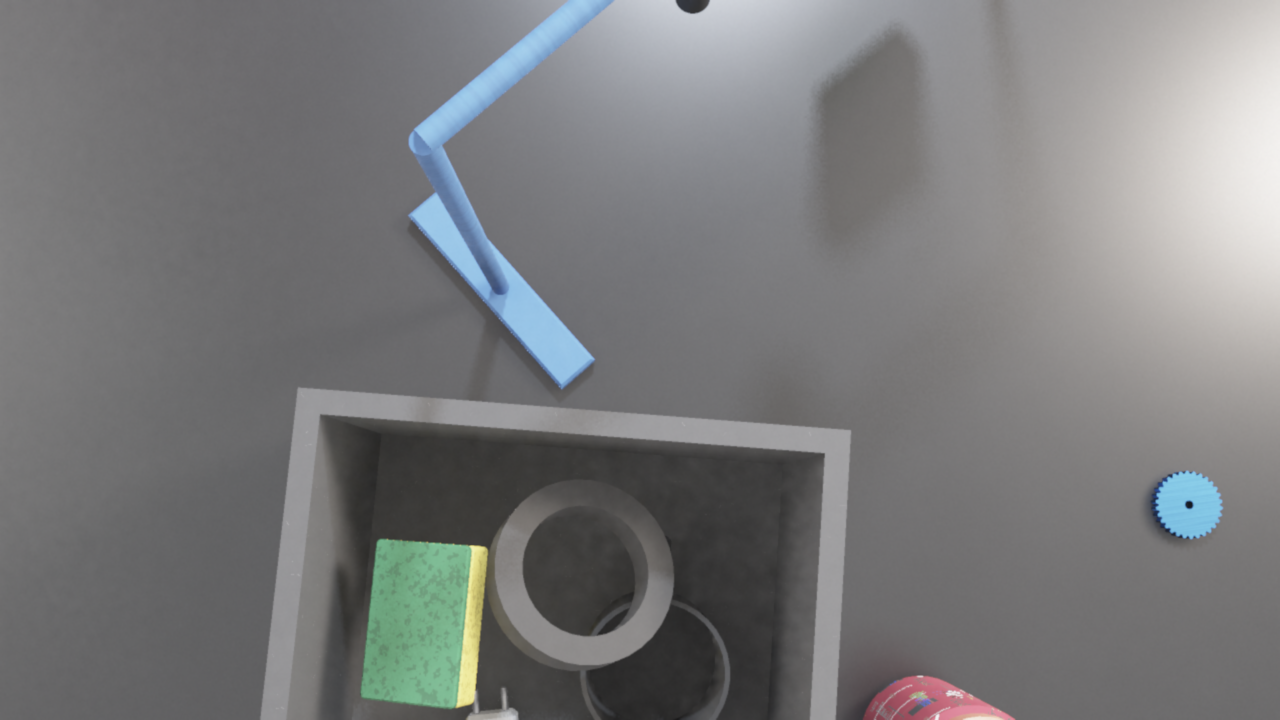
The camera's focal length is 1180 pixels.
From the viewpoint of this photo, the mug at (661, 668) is 31in away.
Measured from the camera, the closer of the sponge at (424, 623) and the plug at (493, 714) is the sponge.
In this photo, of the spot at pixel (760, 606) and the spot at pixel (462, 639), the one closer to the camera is the spot at pixel (462, 639).
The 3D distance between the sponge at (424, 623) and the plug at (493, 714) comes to 5in.
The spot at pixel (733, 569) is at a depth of 31in.
